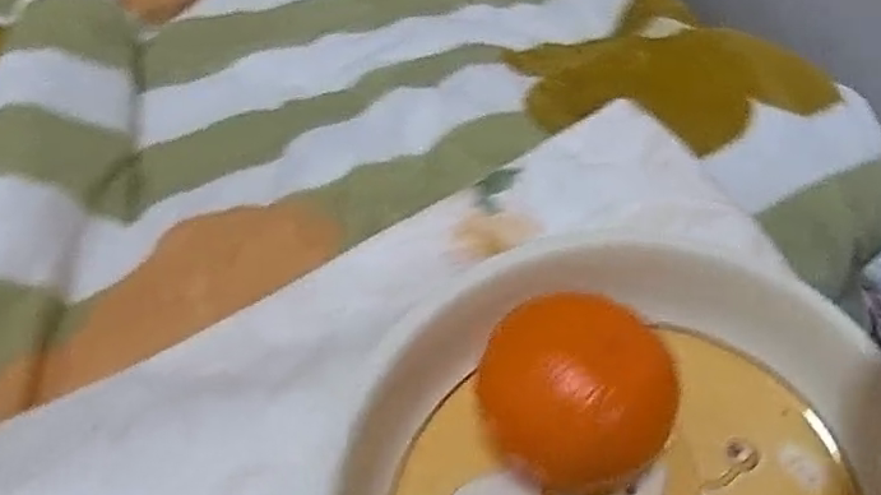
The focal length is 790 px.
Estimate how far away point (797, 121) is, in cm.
42.9
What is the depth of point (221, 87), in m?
0.62
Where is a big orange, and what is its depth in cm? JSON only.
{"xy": [574, 384], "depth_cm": 19.6}
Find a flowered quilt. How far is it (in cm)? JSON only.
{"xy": [58, 61], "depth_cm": 55.7}
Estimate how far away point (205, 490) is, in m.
0.23
